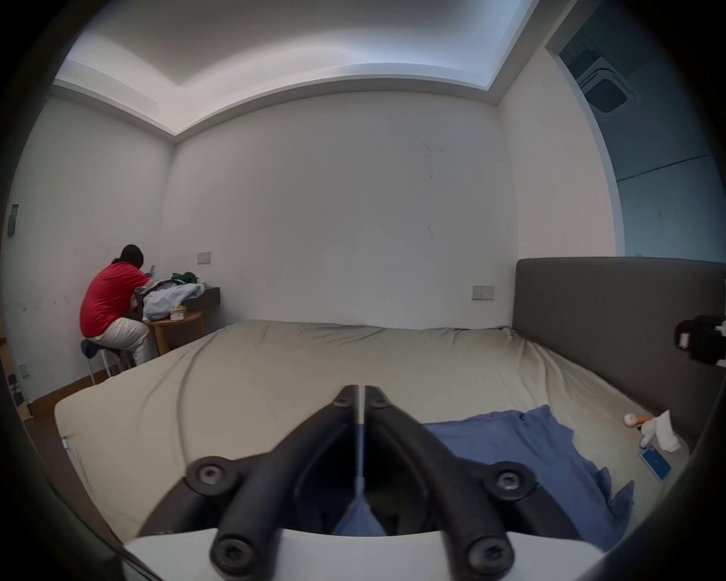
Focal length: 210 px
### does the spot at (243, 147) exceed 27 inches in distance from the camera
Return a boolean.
True

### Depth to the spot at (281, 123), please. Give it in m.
The spot at (281, 123) sits about 1.327 metres away.

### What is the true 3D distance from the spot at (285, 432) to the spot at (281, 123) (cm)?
Somewhere around 200.2 centimetres.

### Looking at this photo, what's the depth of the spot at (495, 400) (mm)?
Roughly 552 millimetres from the viewpoint.

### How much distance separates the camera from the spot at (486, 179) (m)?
I'd estimate 1.247 metres.

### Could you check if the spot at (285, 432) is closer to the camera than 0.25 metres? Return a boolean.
False

